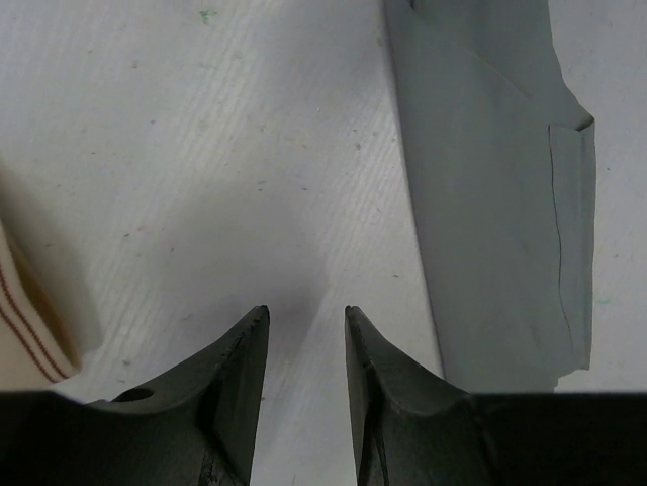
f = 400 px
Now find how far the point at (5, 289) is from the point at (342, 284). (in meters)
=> Straight line: 0.120 m.
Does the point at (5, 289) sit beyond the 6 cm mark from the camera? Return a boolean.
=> true
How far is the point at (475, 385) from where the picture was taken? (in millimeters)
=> About 200 mm from the camera.
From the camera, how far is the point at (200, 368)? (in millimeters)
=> About 88 mm.
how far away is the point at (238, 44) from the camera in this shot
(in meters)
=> Close to 0.153 m.
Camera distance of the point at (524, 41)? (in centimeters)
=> Close to 17.9 cm.
